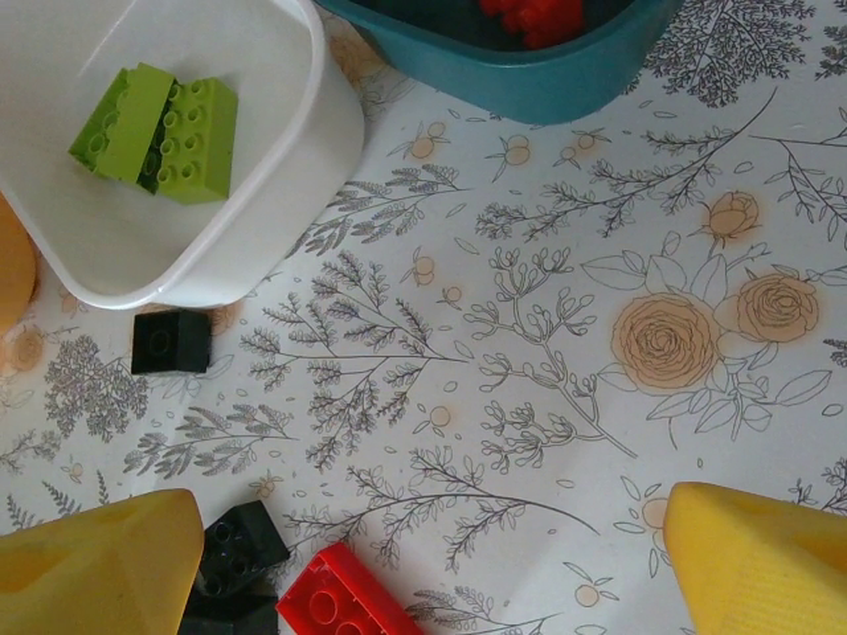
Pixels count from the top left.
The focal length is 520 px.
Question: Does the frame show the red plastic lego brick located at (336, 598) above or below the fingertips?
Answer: below

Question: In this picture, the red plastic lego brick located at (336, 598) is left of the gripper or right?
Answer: left

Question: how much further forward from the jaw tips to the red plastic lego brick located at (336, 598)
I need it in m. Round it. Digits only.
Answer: 0.07

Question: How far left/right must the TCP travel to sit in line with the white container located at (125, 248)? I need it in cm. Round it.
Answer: 16 to the left

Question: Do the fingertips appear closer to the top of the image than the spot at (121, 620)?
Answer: yes

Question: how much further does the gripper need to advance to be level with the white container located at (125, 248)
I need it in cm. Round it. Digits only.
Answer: 20

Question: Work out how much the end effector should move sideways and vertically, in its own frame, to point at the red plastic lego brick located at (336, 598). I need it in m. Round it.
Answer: 0.04 to the left, 0.12 down

